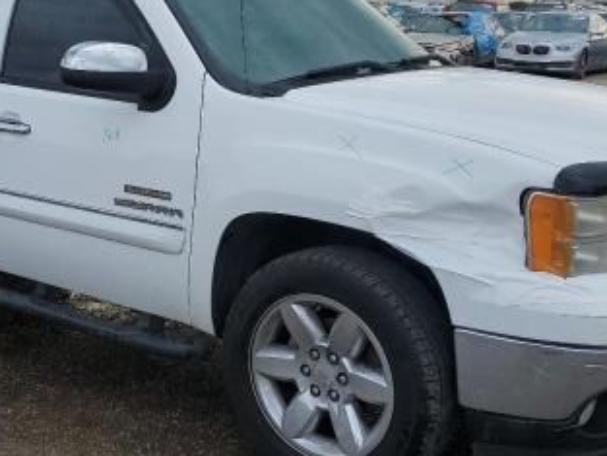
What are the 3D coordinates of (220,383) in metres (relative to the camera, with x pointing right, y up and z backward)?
(-0.38, -0.71, -4.82)

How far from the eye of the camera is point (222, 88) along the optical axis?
3767 mm

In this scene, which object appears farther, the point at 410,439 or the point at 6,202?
the point at 6,202

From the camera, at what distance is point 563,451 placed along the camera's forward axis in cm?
333

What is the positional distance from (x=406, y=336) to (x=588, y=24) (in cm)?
2333

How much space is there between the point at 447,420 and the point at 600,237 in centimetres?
74

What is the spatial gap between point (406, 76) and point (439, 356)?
1.33 metres

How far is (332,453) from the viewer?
12.0ft

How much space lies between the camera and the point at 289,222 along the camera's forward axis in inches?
148

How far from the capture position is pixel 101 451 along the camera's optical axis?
157 inches

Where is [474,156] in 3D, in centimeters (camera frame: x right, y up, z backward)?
(52, 22, -330)

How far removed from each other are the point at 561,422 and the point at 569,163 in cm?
77

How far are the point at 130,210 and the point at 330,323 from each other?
896mm

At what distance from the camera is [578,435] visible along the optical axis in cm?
333

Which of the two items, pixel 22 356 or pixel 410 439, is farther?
pixel 22 356

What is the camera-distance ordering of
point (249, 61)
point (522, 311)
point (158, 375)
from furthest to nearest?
point (158, 375) > point (249, 61) > point (522, 311)

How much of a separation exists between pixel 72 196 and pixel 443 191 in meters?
1.56

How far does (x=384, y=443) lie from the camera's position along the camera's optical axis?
3468 millimetres

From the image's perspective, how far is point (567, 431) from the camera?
3.31 metres

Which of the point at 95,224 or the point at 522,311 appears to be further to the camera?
the point at 95,224

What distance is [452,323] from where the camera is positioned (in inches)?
131

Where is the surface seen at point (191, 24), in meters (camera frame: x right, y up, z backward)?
(-0.43, 0.77, -3.96)

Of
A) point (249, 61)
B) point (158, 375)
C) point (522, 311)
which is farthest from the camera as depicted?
point (158, 375)
